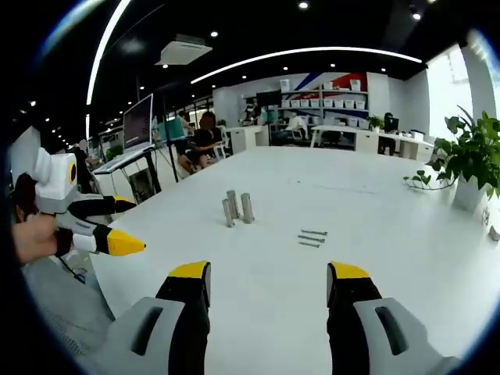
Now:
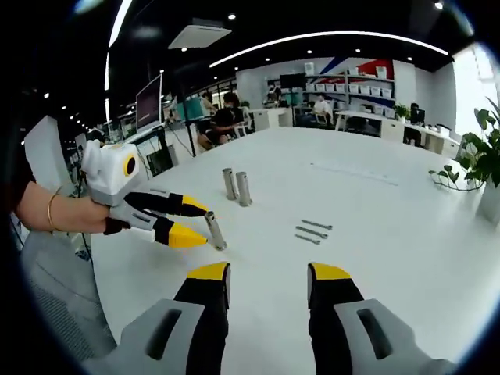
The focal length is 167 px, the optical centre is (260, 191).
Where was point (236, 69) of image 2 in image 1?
[213, 87]
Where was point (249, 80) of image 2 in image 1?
[226, 98]
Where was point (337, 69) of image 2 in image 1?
[311, 85]
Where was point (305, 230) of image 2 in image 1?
[305, 238]
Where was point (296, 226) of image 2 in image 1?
[297, 235]
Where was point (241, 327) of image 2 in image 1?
[274, 321]
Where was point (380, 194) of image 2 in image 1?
[361, 203]
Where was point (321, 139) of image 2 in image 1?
[303, 157]
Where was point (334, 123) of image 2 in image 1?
[309, 138]
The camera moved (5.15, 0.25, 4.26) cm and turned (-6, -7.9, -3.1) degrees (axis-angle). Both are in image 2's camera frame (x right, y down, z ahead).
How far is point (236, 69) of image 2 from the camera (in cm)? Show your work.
In image 1: (213, 87)
Lens distortion: too large to triangulate
Estimated depth ≈ 477.9 cm
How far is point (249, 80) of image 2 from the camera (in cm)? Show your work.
In image 1: (226, 98)
Lens distortion: too large to triangulate
Estimated depth ≈ 503.0 cm
